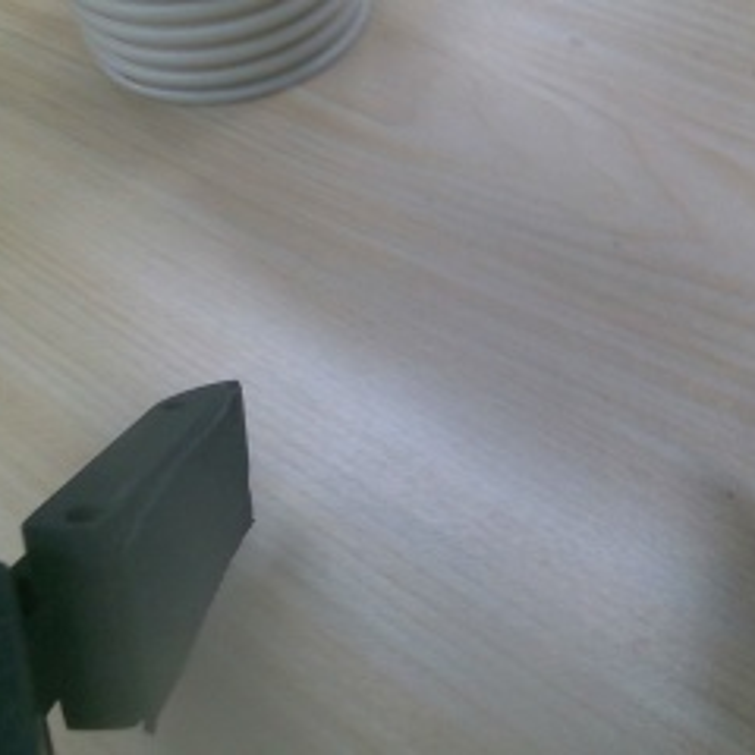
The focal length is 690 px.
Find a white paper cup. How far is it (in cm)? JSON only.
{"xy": [187, 51], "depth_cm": 14.9}
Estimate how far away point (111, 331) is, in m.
0.130
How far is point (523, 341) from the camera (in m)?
0.126
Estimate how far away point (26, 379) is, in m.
0.125
